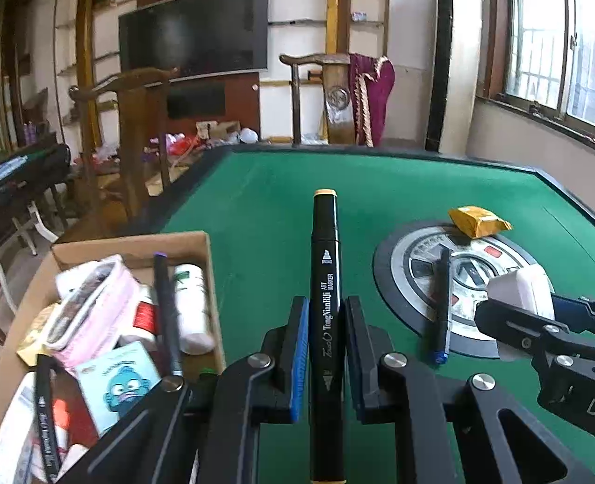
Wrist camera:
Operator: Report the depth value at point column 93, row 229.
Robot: Roughly 88.7 cm.
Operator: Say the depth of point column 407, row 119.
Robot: 201.4 cm, roughly.
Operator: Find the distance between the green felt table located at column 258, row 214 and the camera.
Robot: About 39.7 cm from the camera.
